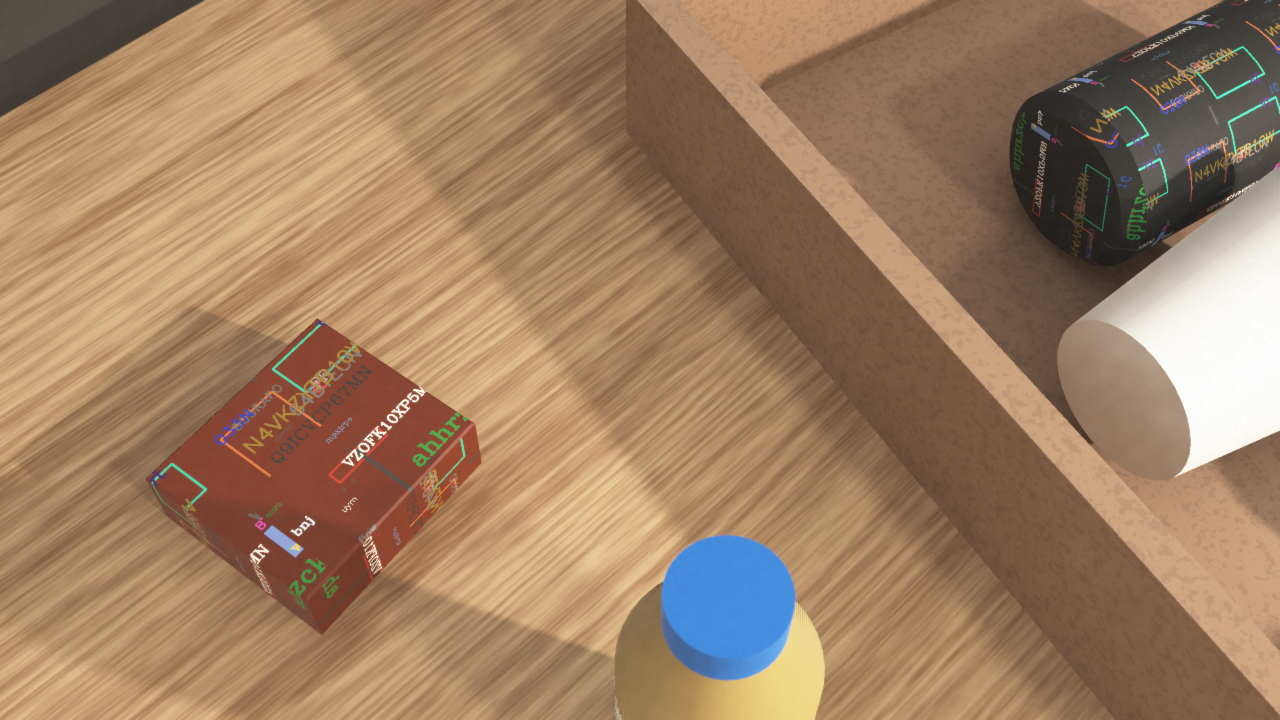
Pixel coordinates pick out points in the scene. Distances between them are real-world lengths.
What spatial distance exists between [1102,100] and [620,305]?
0.600ft

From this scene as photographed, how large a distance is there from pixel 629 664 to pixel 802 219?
0.603 feet

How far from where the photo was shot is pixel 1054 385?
506 mm

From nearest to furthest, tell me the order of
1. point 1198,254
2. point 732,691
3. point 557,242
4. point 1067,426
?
point 732,691, point 1067,426, point 1198,254, point 557,242

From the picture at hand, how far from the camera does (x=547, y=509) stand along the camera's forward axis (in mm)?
481

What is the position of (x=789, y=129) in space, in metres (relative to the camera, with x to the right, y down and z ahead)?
(0.050, -0.077, 0.476)

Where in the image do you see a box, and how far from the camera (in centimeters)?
(317, 473), 45.7 centimeters

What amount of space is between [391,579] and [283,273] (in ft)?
0.443

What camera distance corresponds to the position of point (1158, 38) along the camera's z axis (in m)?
0.518

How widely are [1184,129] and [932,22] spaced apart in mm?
148

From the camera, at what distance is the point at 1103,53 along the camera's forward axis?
0.598 meters

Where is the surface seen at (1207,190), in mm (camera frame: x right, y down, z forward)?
(198, -59, 500)

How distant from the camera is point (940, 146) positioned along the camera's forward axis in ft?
1.867

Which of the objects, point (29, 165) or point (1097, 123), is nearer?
point (1097, 123)

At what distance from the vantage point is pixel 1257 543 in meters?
0.472

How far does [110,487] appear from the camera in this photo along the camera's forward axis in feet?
1.590

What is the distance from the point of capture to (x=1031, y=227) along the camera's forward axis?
21.50 inches

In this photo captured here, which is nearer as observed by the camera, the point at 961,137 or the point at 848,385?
the point at 848,385
